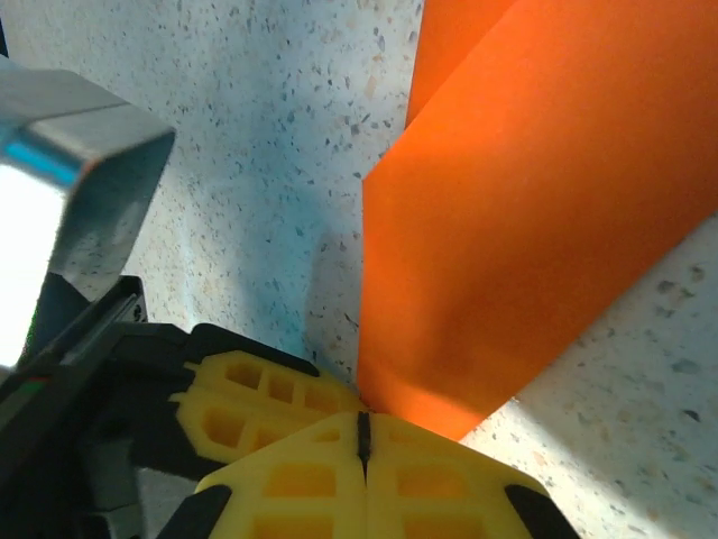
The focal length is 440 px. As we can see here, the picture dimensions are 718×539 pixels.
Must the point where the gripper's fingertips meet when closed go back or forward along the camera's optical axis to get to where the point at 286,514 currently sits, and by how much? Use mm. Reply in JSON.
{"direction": "back", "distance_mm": 35}

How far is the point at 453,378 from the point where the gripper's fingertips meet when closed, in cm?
2.4

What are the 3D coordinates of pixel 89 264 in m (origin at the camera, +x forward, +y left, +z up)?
(0.084, 0.053, 0.002)

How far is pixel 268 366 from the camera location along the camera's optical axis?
126 millimetres

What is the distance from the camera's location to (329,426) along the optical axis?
8.3 cm

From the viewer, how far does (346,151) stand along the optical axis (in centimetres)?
11.9

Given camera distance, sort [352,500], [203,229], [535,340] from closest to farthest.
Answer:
[352,500]
[535,340]
[203,229]

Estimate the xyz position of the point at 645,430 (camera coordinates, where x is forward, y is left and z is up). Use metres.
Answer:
(0.077, -0.051, -0.028)

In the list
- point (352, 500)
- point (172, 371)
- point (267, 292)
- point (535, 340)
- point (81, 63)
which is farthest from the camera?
point (81, 63)

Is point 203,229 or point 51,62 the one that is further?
point 51,62

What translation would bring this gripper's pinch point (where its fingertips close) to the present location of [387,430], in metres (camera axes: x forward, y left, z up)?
(-0.012, -0.004, 0.006)

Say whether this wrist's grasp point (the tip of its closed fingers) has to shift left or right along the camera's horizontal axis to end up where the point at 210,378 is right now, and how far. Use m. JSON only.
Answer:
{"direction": "left", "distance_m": 0.040}

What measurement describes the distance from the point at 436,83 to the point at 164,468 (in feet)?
0.316

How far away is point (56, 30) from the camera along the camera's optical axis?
0.316m

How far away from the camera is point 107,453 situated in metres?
0.090

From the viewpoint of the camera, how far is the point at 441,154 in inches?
3.35

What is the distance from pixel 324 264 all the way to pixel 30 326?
0.256 feet

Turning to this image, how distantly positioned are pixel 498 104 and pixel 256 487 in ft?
0.238

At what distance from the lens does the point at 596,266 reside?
0.075 m

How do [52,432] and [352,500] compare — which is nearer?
[352,500]

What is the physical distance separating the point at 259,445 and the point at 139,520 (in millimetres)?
28

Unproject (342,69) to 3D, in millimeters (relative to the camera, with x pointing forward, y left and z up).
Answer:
(114, 5, 53)

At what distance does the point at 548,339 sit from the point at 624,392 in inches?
0.61

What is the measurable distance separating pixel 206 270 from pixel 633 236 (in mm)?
175

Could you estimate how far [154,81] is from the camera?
0.205 meters

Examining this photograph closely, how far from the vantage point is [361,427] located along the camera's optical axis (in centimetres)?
8.2

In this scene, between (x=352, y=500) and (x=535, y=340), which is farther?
(x=535, y=340)
